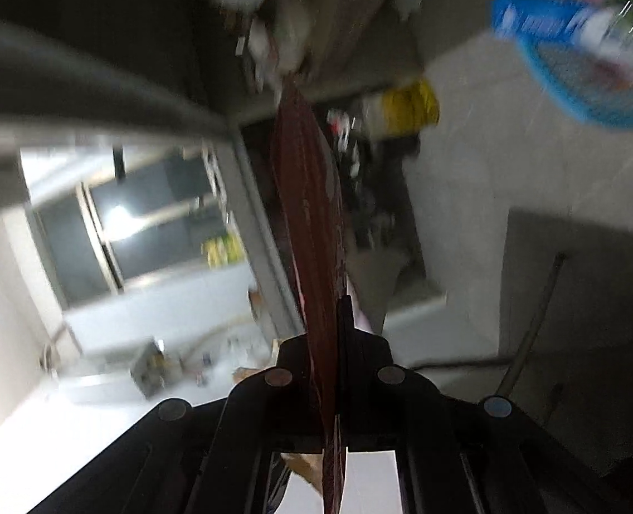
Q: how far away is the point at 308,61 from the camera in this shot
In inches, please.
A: 30.4 inches.
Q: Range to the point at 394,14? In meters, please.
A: 0.892 meters.
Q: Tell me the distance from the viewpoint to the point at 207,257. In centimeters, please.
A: 197.6 centimeters.
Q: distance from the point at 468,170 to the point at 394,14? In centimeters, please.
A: 57.2 centimeters.
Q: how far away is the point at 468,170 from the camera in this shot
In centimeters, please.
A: 90.6 centimeters.
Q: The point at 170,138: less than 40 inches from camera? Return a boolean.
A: True
